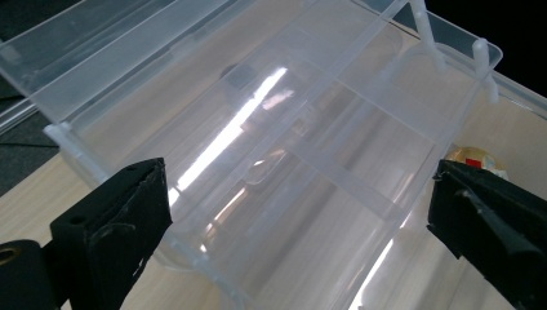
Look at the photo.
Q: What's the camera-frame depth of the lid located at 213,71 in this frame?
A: 381 mm
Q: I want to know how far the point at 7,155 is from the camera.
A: 1010 mm
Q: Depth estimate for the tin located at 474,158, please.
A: 315 mm
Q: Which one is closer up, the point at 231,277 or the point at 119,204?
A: The point at 119,204
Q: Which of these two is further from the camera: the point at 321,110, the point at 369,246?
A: The point at 321,110
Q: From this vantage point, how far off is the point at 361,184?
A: 325 mm
